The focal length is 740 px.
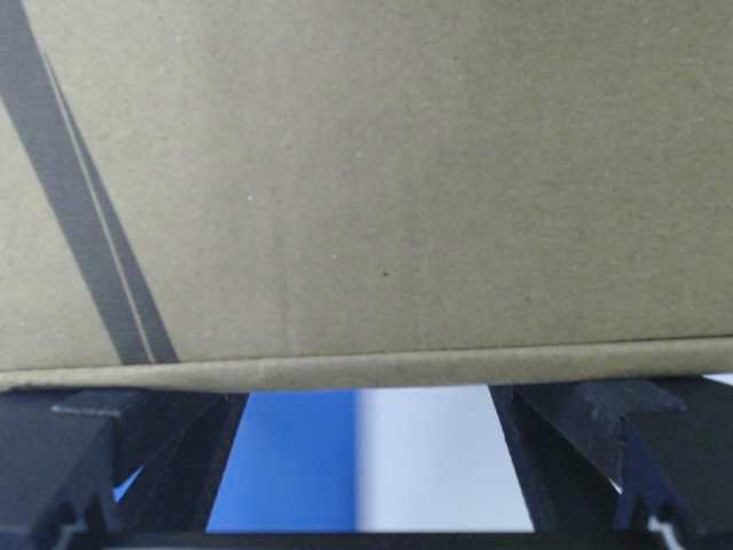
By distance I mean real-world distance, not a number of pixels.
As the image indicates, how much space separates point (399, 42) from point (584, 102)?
2.2 centimetres

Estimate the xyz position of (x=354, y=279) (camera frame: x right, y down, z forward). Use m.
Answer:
(-0.001, -0.001, 0.095)

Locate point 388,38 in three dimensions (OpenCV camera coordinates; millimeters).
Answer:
(3, -27, 83)

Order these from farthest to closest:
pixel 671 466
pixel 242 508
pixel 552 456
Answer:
pixel 242 508 → pixel 552 456 → pixel 671 466

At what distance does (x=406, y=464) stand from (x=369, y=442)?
1.8 cm

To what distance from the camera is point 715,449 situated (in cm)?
8.1

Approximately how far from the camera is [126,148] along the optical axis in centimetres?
8.9

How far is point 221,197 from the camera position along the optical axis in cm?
9.1

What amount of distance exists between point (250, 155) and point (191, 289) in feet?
0.064

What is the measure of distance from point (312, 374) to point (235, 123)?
0.111 ft

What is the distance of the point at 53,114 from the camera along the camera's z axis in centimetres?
8.7

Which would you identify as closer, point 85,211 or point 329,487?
point 85,211

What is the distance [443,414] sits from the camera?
12.64 inches

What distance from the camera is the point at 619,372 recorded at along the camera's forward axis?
0.321ft

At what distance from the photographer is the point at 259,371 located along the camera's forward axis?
9.9cm

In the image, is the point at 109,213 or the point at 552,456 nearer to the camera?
the point at 109,213

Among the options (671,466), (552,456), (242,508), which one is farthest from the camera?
(242,508)

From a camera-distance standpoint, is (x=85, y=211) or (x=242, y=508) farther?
(x=242, y=508)

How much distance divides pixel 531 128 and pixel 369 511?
26.6cm

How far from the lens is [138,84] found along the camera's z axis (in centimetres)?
8.5

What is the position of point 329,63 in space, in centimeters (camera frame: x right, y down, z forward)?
(-0.4, -2.5, 8.4)

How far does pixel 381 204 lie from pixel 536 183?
1.9 centimetres

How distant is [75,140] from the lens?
0.290 ft
